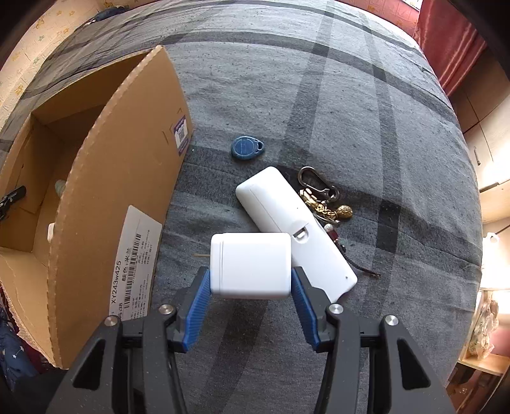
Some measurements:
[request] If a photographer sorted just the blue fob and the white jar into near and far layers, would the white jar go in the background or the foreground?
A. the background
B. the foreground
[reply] B
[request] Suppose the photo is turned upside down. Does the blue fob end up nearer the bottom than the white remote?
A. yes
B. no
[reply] A
